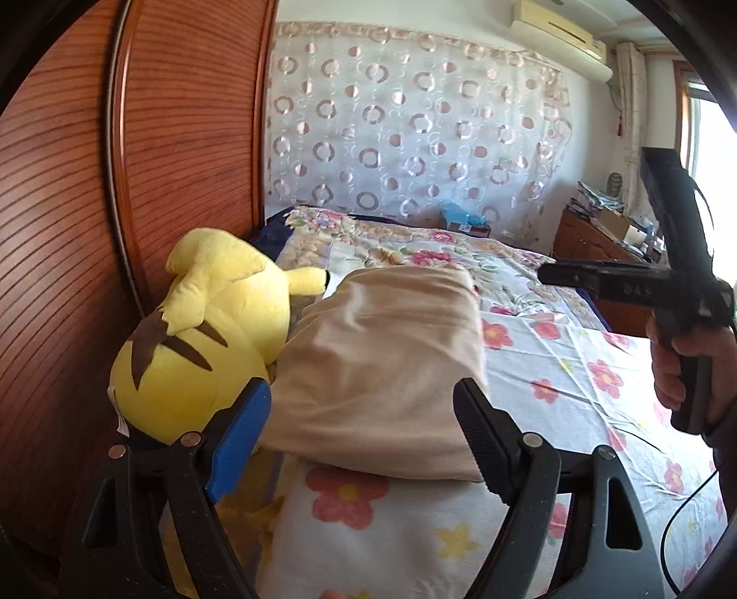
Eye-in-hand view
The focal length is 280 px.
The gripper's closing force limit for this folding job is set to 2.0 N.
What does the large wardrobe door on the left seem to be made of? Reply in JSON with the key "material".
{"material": "wood"}

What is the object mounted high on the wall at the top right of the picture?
An air conditioner

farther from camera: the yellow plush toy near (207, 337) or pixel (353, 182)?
pixel (353, 182)

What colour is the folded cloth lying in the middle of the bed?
Beige

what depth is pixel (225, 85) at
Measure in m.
0.58 metres

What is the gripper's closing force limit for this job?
The gripper's closing force limit is 2.0 N.

